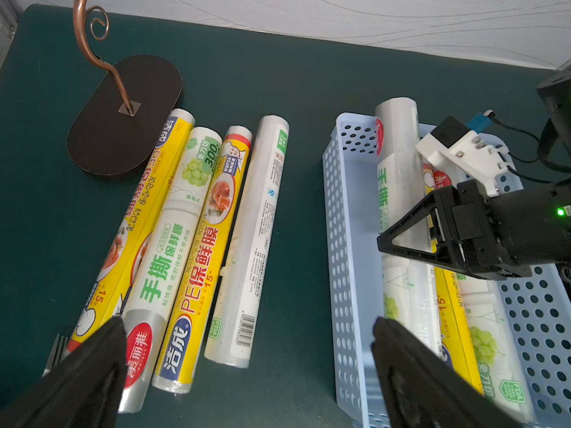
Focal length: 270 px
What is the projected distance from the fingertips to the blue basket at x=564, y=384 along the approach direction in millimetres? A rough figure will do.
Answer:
Approximately 100 millimeters.
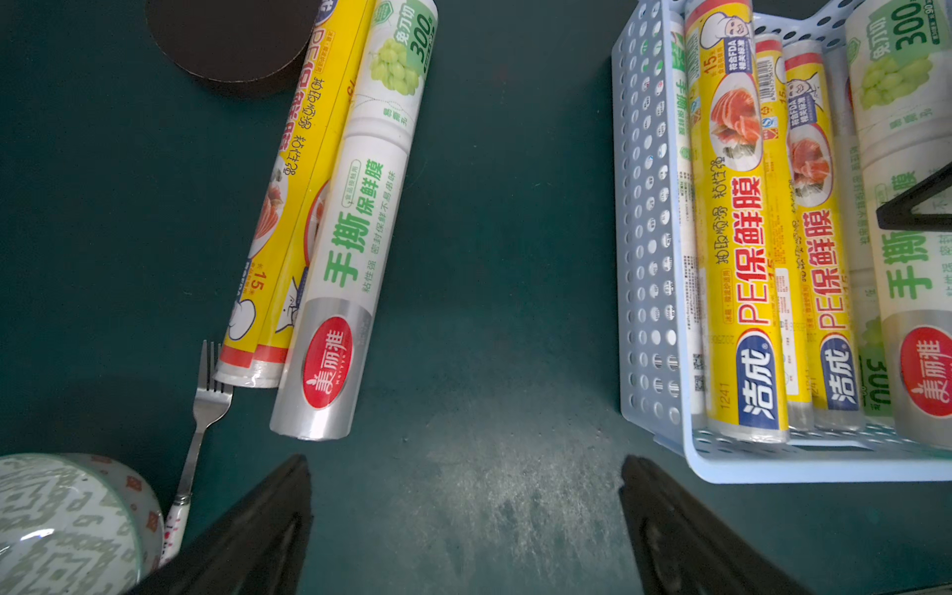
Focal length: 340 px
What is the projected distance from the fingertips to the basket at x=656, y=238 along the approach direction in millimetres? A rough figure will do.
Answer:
Approximately 157 millimeters.
